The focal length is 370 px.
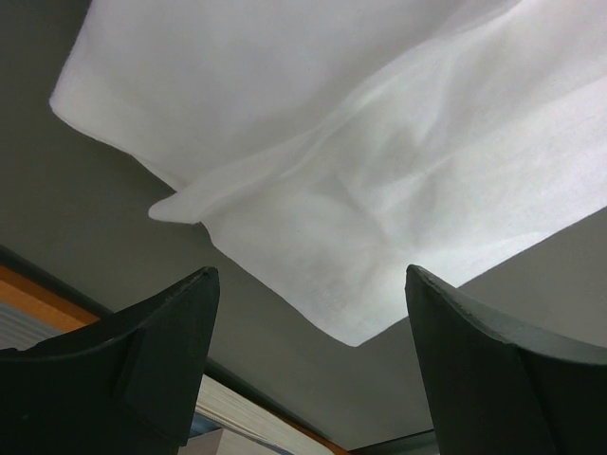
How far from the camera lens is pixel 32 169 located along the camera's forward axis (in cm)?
17.7

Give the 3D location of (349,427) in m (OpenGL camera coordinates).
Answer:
(0.033, -0.161, -0.298)

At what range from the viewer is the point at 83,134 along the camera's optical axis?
16.2 centimetres

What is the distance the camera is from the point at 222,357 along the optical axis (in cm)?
25.8

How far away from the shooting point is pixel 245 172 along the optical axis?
0.519 ft

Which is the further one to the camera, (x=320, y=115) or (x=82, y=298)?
(x=82, y=298)

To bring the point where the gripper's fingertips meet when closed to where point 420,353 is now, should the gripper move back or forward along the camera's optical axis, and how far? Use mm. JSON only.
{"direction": "back", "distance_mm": 22}

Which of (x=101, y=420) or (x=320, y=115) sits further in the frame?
(x=320, y=115)

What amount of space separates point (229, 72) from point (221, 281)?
11.6 centimetres

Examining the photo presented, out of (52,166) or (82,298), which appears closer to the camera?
(52,166)

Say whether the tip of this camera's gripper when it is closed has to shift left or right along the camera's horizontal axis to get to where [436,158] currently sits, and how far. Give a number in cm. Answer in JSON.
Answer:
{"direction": "right", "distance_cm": 4.9}

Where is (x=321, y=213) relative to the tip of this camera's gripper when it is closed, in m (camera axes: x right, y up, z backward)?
(0.005, 0.026, -0.018)

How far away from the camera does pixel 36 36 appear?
0.138m

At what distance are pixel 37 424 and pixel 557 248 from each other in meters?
0.193

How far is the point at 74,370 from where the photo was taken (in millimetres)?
61

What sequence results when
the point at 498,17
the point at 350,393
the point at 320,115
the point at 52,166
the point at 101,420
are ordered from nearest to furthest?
the point at 101,420, the point at 498,17, the point at 320,115, the point at 52,166, the point at 350,393

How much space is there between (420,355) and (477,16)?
0.367ft

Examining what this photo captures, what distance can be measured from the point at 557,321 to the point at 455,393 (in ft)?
0.461

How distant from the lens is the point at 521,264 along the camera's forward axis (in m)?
0.177

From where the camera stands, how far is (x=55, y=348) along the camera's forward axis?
0.225 feet

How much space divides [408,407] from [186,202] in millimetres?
218

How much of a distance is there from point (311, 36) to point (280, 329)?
16.7cm

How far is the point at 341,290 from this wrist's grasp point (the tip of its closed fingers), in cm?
5.1

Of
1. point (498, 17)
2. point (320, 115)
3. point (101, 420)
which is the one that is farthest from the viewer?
point (320, 115)

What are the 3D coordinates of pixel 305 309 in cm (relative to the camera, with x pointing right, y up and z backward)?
(-0.1, -4.5, -20.4)

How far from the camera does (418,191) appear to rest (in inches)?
6.07

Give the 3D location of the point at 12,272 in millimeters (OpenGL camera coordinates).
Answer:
(-172, -26, -213)
